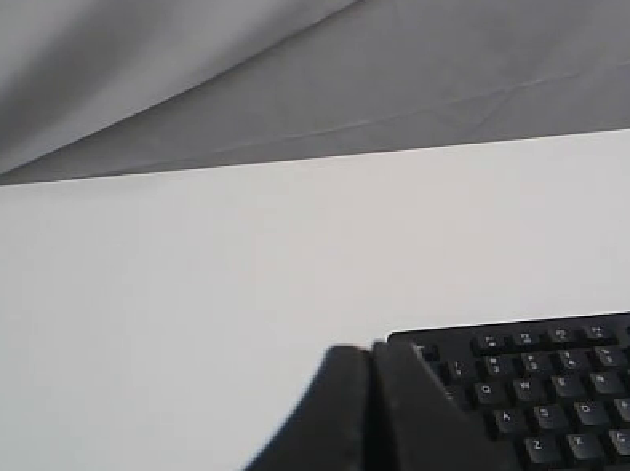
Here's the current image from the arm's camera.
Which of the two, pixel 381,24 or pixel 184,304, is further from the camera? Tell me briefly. Pixel 381,24 is the more distant one.
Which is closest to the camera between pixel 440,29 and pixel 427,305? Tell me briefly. It looks like pixel 427,305 is nearer.
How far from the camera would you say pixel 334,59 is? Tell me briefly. Roughly 97.8 centimetres.
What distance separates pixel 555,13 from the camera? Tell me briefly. 98.2 centimetres or so.
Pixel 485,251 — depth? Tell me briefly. Maybe 51.2 centimetres.
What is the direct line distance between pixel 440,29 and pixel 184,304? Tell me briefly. Around 61.7 centimetres.
